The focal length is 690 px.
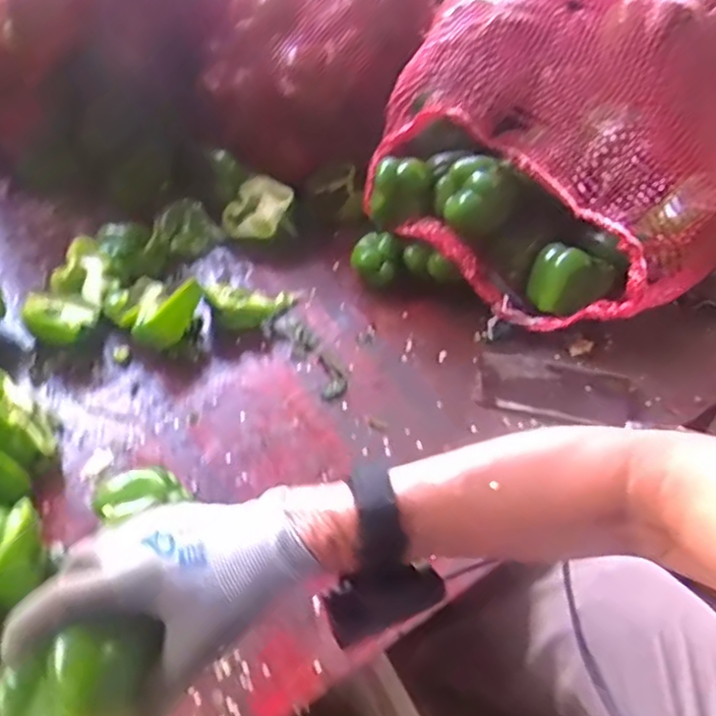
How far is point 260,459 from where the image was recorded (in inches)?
26.05

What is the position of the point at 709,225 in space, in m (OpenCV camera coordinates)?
(0.376, -0.140, 0.769)

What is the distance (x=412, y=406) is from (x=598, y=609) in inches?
10.64

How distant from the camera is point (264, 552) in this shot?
14.41 inches

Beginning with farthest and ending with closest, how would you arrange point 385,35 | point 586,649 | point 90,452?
point 385,35 > point 90,452 > point 586,649

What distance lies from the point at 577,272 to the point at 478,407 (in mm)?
207

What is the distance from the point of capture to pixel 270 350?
2.534 ft

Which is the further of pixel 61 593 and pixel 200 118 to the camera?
pixel 200 118

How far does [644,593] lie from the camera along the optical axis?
545 millimetres

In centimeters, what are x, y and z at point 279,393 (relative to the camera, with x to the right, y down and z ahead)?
(-8.3, 3.9, 72.0)

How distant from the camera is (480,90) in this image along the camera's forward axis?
0.800m

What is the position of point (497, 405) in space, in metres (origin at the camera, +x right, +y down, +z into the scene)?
(0.148, 0.052, 0.742)

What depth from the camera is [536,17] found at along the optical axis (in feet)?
2.658

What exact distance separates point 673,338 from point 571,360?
0.235m

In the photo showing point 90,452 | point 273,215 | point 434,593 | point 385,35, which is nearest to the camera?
point 434,593

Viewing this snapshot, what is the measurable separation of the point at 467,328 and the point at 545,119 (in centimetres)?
25.0

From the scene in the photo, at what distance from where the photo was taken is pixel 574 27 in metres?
0.812

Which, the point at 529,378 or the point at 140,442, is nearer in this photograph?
the point at 140,442

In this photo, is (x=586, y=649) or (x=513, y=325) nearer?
(x=586, y=649)

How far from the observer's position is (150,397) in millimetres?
709

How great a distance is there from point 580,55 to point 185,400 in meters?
0.583

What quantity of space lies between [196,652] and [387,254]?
0.563 meters

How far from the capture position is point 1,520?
525mm
